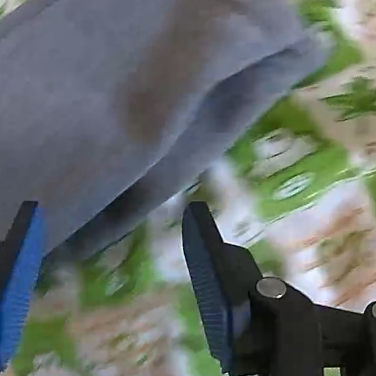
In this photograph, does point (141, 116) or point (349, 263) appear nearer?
point (349, 263)

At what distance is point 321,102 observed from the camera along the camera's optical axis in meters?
0.16

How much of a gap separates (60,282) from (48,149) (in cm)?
6.4

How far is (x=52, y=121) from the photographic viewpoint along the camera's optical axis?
187mm

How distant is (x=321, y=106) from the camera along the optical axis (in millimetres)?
162

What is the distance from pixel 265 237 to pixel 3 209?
124 millimetres

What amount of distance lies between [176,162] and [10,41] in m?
0.13

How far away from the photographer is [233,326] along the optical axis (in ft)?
0.26

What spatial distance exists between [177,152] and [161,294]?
0.06 meters

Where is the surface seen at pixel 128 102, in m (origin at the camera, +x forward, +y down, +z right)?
(0.179, -0.039, -0.027)

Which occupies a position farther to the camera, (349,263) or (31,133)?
(31,133)

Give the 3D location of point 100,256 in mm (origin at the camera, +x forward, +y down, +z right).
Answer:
(173, 31, -37)

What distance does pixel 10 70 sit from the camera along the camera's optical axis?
20.2 cm

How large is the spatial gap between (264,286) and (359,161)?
88 millimetres

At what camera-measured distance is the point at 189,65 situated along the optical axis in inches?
6.66

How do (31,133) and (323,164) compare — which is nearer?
(323,164)

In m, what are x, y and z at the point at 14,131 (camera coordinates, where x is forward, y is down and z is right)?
(0.192, -0.027, -0.089)

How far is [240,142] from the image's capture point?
171 millimetres

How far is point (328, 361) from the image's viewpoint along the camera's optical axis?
0.257 ft

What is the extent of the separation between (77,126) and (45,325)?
0.317ft

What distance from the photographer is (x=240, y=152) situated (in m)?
0.17
